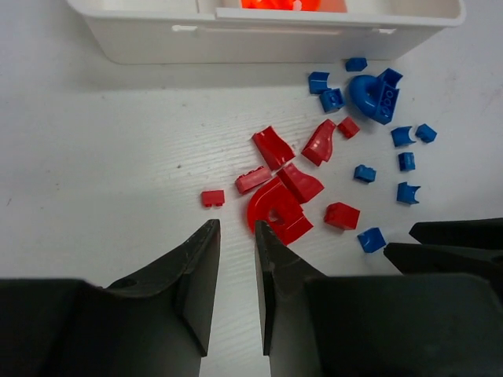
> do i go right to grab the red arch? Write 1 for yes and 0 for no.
1
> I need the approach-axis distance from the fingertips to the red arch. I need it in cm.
~5.1 cm
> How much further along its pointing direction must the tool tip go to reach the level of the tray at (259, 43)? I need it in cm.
~14.3 cm
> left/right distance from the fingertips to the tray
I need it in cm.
1.1 cm right
